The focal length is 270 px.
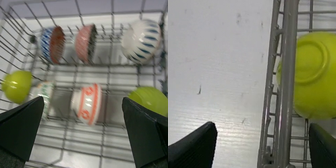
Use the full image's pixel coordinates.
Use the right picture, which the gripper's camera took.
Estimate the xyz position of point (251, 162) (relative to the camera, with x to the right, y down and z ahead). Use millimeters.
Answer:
(-1, 110, 366)

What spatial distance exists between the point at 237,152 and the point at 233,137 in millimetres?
22

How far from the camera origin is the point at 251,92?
1.312 feet

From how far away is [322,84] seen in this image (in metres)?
0.283

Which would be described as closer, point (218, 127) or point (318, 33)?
point (318, 33)

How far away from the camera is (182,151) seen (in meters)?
0.099

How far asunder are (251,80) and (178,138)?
0.135 meters

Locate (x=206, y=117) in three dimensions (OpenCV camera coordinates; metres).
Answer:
(-0.066, 0.050, 0.390)

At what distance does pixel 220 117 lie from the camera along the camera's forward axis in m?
0.389

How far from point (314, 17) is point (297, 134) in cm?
19.3

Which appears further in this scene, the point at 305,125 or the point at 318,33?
the point at 305,125

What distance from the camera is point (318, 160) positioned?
11.5cm

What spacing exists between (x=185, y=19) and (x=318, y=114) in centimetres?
27.0

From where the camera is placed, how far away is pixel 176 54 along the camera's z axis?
42.4cm

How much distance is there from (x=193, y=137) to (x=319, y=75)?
194 millimetres

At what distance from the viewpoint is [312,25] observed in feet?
1.379

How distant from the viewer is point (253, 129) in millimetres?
381

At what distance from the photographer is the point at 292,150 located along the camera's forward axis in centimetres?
36.4

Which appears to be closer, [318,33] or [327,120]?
[318,33]

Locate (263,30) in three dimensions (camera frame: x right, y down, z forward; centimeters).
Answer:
(1.9, -8.6, 43.3)

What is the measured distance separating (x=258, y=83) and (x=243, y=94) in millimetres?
27
